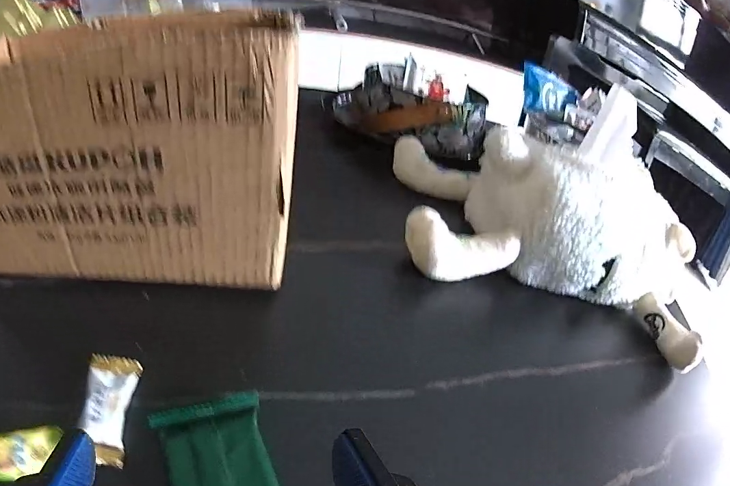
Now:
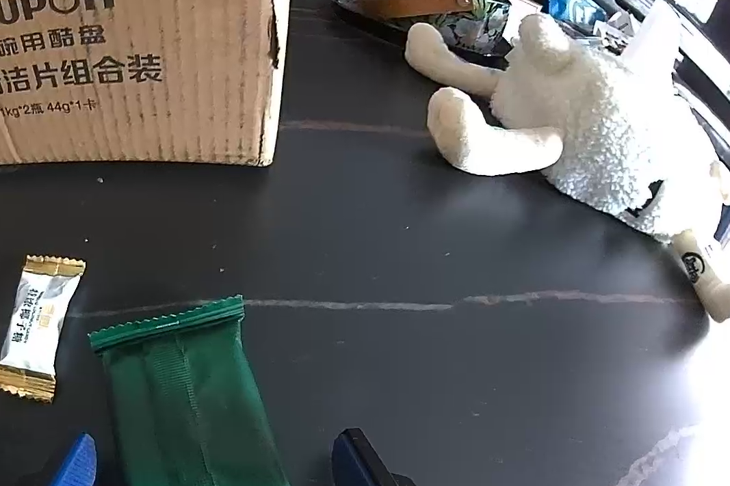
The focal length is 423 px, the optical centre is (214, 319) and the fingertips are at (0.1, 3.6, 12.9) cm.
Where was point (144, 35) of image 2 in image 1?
[185, 190]
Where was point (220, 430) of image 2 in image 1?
[243, 483]
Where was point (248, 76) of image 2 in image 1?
[262, 223]
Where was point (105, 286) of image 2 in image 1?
[157, 383]
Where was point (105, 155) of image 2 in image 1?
[150, 276]
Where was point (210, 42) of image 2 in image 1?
[234, 198]
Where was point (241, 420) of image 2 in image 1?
[257, 477]
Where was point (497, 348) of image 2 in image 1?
[454, 421]
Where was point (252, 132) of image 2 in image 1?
[264, 264]
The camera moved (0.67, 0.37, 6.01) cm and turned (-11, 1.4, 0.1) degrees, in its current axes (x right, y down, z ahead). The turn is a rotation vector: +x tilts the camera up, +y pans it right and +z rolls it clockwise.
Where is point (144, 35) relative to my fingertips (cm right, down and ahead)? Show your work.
In image 1: (185, 190)
Lens distortion: too large to triangulate
Depth ~ 13.2 cm
Right of the camera ~ -2.6 cm
Down from the camera ~ -10.8 cm
Offset = (right, down, depth) - fingertips = (-2.6, -10.8, 13.2) - (0.1, 3.6, 12.9) = (-2.7, -14.4, 0.3) cm
If I closed now, would that point be between the fingertips? no
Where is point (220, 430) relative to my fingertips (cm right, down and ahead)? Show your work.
In image 1: (243, 483)
Lens distortion: too large to triangulate
Depth ~ 12.3 cm
Right of the camera = (x - centre x) * depth / focal length = (220 - 214) * 12.3 / 423 = 0.2 cm
Down from the camera = (y - centre y) * depth / focal length = (430 - 319) * 12.3 / 423 = 3.2 cm
Offset = (right, down, depth) - fingertips = (0.2, 3.2, 12.3) - (0.1, 3.6, 12.9) = (0.1, -0.4, -0.6) cm
If I closed now, would that point be between the fingertips? yes
